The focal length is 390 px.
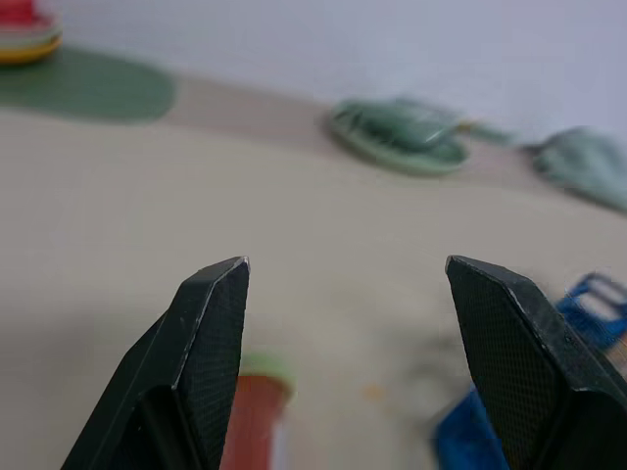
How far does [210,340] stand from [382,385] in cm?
16.5

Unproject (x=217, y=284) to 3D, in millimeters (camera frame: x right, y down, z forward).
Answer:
(-20, 9, 79)

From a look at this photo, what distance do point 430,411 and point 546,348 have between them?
6.66 inches

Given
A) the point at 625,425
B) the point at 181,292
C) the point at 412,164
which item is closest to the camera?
the point at 625,425

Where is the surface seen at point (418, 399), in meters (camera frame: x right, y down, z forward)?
(0.059, 0.090, 0.214)

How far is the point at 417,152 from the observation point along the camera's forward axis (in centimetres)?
48.2

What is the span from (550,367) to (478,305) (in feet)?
0.082

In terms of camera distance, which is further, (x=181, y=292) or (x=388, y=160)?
(x=388, y=160)

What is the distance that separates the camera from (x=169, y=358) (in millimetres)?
62

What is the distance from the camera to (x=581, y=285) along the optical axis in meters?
0.286

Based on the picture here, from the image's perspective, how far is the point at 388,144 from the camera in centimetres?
47.9

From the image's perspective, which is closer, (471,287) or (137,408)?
(137,408)

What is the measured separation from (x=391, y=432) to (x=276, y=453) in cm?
6.9

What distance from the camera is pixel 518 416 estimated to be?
69mm

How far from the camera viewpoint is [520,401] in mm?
68

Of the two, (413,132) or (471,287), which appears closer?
(471,287)

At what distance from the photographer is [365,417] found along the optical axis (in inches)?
7.70

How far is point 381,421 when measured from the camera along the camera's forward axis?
197 millimetres

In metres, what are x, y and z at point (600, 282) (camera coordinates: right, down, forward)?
(0.214, 0.032, 0.283)

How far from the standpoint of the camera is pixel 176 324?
68 mm

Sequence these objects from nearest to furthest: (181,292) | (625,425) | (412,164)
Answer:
(625,425)
(181,292)
(412,164)

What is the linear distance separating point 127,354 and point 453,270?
78mm

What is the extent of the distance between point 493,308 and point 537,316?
1.1 centimetres
